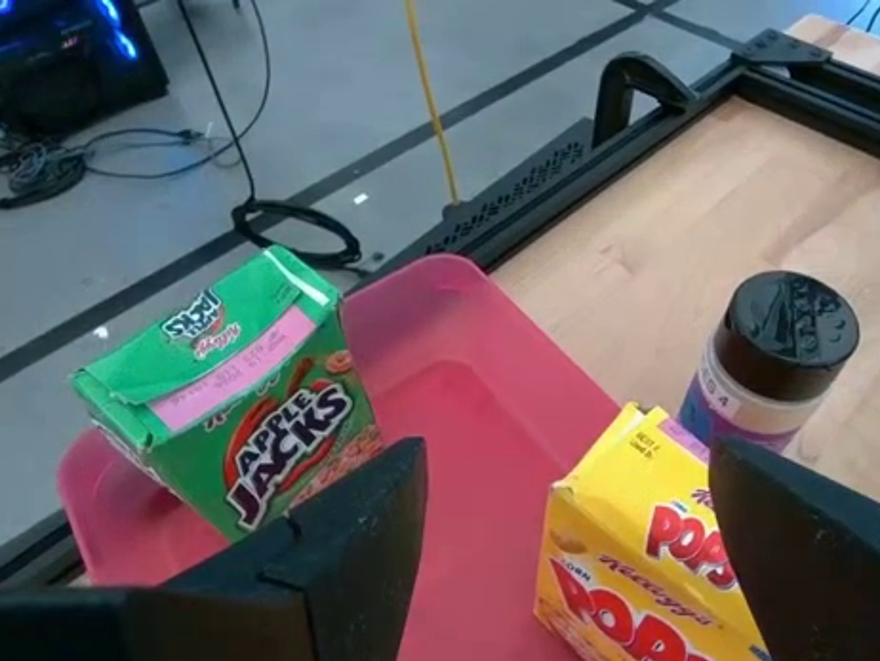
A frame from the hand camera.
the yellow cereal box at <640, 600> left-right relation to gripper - Right.
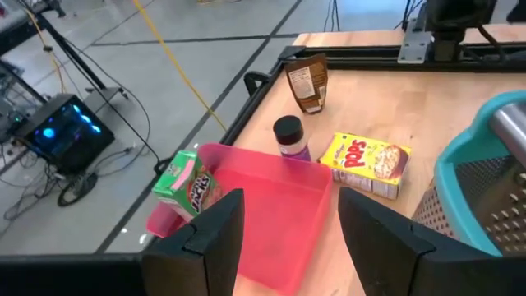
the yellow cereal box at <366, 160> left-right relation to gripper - Right.
